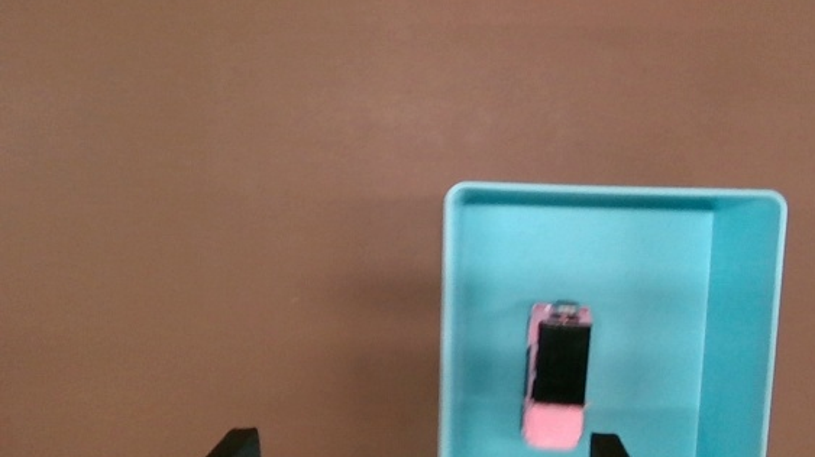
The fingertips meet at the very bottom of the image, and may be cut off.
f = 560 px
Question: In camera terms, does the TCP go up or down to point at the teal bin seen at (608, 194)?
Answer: up

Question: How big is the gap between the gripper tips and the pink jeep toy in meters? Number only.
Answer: 0.307

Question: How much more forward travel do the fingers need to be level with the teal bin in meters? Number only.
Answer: 0.252

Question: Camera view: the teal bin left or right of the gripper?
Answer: right

